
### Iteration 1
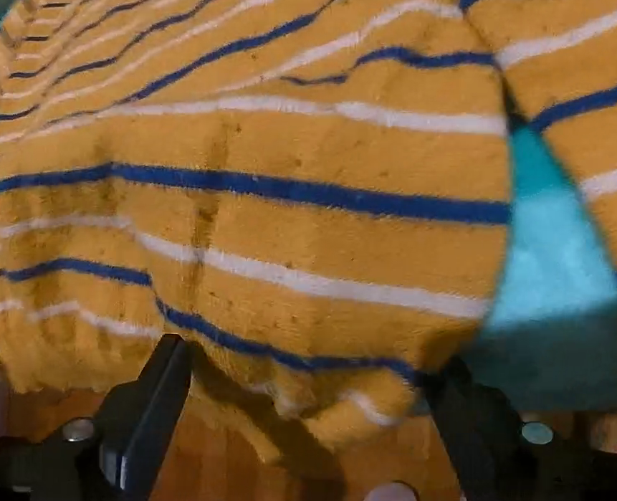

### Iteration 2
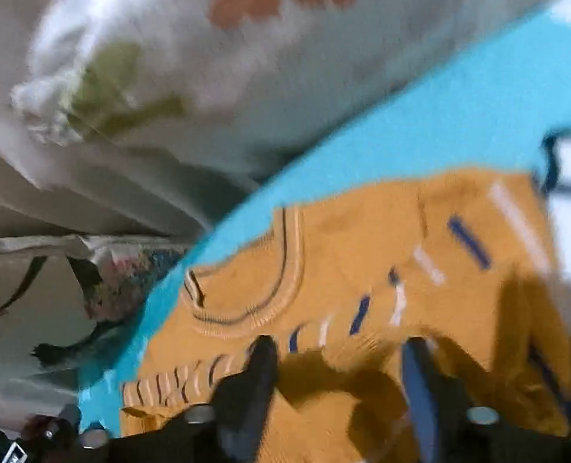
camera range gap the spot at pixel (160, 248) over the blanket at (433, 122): 0.202 m
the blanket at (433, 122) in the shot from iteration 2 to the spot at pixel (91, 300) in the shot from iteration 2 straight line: 0.377 m
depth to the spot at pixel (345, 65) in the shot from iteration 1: 0.120 m
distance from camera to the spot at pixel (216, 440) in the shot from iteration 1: 1.017 m
